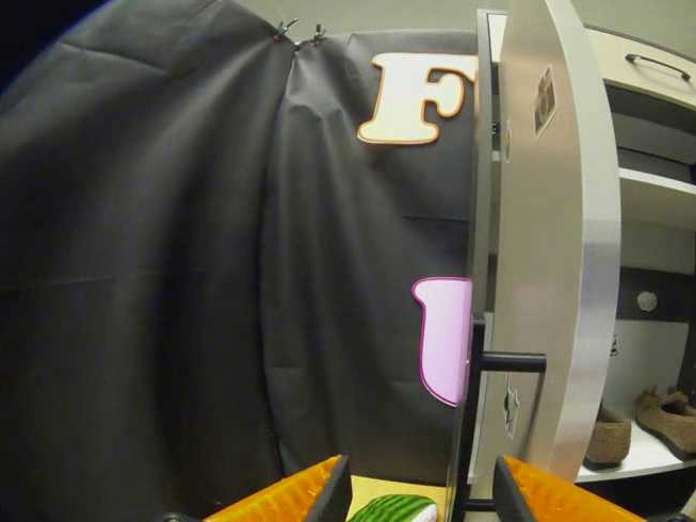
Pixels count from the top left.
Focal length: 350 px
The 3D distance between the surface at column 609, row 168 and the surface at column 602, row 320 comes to 2.4 inches.
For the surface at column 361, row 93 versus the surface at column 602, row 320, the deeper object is the surface at column 361, row 93.
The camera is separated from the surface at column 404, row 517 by 16.4 inches.
